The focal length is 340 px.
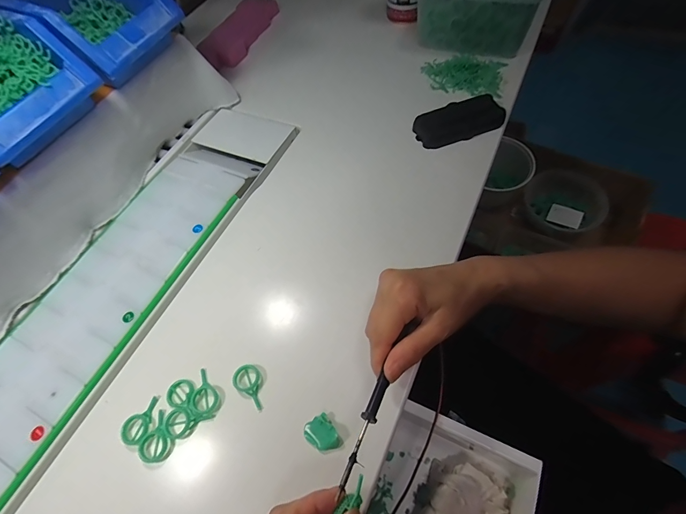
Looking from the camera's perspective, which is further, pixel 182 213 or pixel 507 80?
pixel 507 80

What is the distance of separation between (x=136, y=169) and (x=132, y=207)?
0.053 metres

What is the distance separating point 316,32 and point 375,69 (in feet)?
0.545

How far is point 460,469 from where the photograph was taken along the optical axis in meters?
0.328

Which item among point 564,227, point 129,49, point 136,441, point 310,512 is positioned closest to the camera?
point 310,512

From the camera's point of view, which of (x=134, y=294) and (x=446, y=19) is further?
(x=446, y=19)

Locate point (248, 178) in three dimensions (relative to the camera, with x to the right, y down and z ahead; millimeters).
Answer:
(-120, -100, 434)

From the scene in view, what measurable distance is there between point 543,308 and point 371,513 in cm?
26.5

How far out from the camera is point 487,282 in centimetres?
27.9

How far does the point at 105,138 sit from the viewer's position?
38.4cm

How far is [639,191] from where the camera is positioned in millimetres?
617

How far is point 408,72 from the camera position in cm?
53.7

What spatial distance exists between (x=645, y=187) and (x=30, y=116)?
2.862 feet

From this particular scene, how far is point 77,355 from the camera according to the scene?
0.329 meters

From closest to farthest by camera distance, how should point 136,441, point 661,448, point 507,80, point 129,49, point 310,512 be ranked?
1. point 310,512
2. point 136,441
3. point 129,49
4. point 507,80
5. point 661,448

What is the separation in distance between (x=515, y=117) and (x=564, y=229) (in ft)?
0.997

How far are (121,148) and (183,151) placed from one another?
8.0 cm

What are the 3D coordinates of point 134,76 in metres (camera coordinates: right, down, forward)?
(-0.235, -0.204, 0.387)

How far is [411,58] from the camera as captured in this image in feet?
1.700

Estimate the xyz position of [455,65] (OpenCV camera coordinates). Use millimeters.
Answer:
(164, -280, 498)

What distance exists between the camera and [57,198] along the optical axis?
359mm

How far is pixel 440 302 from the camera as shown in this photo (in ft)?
0.863
